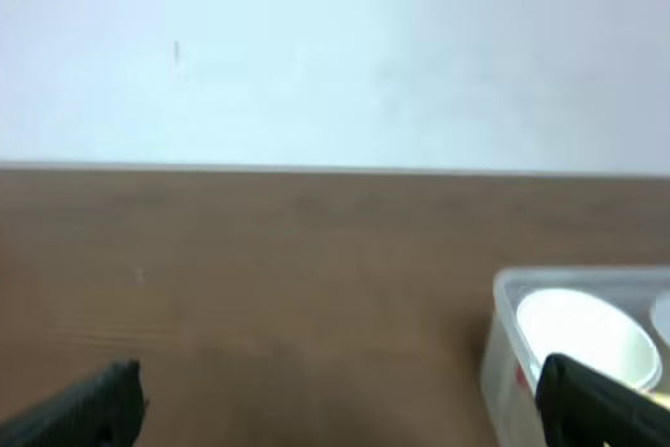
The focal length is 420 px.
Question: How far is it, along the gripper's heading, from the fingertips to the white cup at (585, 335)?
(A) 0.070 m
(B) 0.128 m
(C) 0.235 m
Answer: B

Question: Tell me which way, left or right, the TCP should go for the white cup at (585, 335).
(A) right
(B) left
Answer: A

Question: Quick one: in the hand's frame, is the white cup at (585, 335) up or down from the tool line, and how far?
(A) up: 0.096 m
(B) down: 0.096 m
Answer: B

